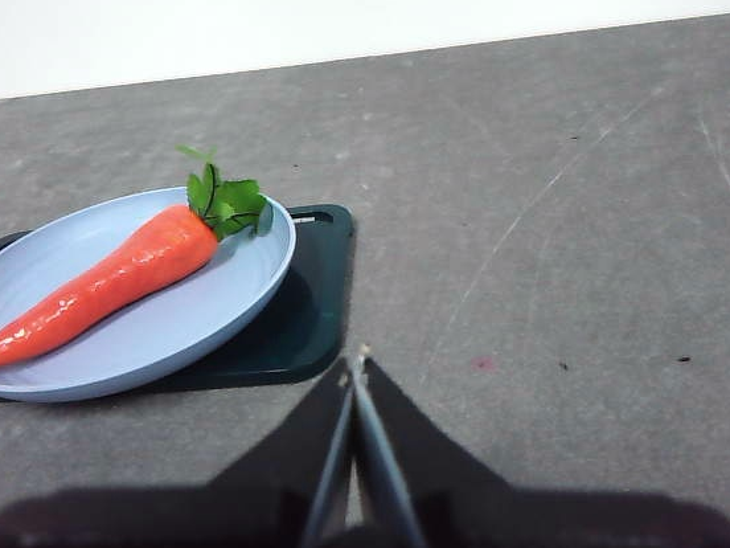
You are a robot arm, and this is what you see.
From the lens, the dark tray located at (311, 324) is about 31.7 cm away.
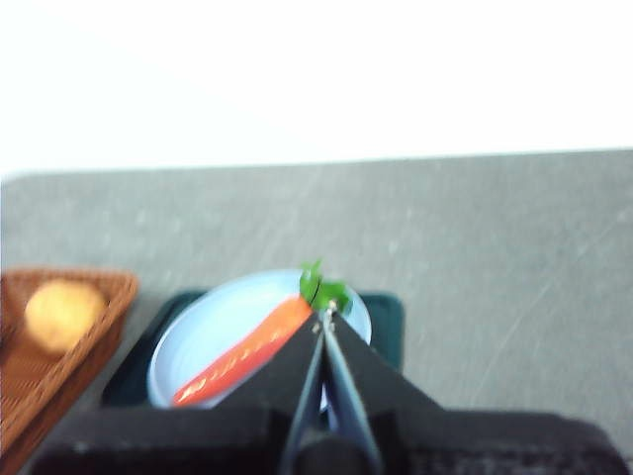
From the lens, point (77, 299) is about 42.7 cm away.
